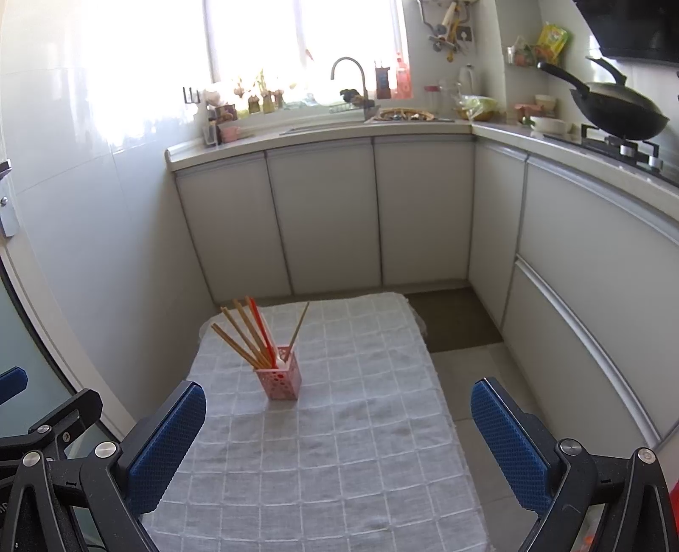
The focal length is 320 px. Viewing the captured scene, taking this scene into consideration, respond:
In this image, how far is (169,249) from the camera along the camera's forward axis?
3.396 feet

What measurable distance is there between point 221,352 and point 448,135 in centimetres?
104.0

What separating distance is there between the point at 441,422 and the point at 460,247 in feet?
2.941

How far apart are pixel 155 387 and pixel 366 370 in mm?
679

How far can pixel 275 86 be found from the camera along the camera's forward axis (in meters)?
1.389

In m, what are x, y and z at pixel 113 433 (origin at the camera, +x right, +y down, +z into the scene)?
(-0.487, 0.316, 0.497)

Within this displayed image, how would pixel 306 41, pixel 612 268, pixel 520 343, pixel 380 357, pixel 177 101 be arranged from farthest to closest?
1. pixel 306 41
2. pixel 177 101
3. pixel 520 343
4. pixel 380 357
5. pixel 612 268

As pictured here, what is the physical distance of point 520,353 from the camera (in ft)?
2.937

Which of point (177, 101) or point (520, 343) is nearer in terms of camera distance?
point (520, 343)

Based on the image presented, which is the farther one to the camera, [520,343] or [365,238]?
[365,238]

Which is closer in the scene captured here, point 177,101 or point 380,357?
point 380,357

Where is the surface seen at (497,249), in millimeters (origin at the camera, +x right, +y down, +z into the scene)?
(550, -129, 1013)

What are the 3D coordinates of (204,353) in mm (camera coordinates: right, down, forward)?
(-360, 178, 775)

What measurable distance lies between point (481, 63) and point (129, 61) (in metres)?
1.561

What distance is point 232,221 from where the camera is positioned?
1.180 metres

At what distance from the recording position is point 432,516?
38.9 cm

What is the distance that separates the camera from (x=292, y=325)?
2.756 ft

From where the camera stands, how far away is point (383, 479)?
462mm

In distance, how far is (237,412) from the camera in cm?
60.8

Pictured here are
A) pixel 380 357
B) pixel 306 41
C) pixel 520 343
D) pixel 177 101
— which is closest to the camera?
pixel 380 357

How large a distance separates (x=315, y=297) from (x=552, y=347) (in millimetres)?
962

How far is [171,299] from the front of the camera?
3.349ft

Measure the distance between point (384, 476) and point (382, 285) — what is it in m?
0.954
